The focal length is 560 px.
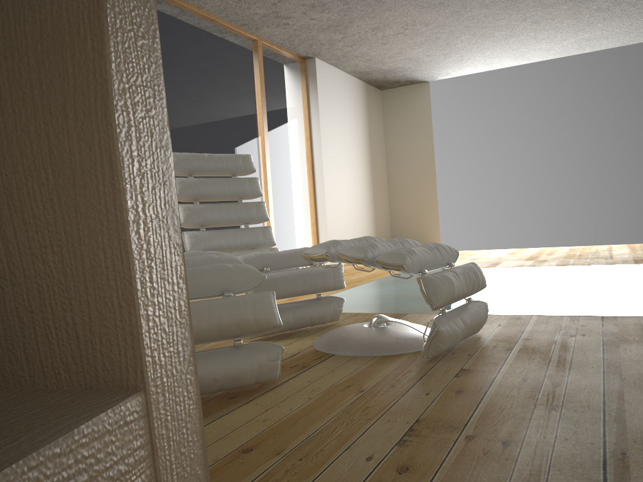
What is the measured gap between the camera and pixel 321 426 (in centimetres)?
139

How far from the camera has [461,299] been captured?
2174 millimetres

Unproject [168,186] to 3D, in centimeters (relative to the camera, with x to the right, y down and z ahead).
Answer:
(-7, -2, 27)

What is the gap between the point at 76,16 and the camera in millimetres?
235

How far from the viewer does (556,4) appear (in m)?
5.32

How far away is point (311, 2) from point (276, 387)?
396cm

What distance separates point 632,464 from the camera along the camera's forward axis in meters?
1.07

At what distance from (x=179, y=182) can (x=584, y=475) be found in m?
2.46

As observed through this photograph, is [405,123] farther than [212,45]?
Yes

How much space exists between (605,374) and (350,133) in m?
5.79

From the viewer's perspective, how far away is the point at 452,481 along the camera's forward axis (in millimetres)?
1057

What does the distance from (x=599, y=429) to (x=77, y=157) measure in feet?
4.42

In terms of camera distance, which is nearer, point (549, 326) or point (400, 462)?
point (400, 462)

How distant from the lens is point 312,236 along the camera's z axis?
6.44 m

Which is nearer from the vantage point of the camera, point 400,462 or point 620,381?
point 400,462

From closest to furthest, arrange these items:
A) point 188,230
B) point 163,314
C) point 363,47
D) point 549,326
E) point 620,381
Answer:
1. point 163,314
2. point 620,381
3. point 549,326
4. point 188,230
5. point 363,47

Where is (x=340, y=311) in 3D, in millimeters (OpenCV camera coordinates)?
(92, 433, 2762)

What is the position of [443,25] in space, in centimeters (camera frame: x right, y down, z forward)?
(125, -203, 568)

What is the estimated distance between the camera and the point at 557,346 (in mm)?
2044

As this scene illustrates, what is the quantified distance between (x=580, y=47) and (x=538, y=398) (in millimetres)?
6466

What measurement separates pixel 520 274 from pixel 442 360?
2731 millimetres

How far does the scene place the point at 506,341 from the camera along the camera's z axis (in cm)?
217

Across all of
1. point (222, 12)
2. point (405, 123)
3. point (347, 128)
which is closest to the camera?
point (222, 12)
